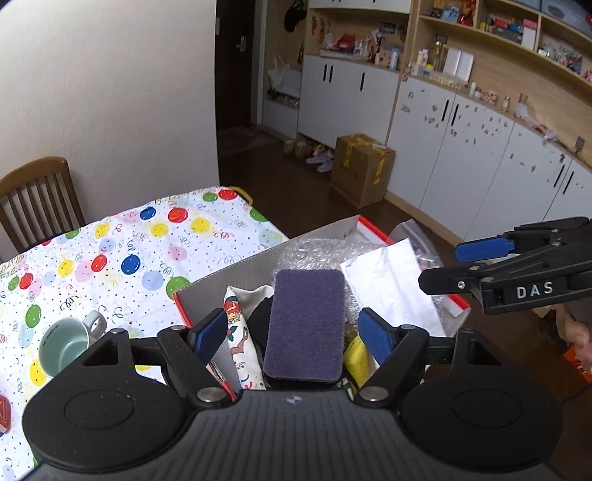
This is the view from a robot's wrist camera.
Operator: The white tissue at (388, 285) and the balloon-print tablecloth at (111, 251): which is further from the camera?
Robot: the balloon-print tablecloth
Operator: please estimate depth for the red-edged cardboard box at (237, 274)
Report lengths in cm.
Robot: 31 cm
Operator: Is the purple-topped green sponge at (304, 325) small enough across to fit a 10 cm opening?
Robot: yes
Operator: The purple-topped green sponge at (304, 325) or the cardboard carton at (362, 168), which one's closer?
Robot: the purple-topped green sponge
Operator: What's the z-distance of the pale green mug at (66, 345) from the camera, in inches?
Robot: 10 in
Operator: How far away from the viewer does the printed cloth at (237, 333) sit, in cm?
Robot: 25 cm
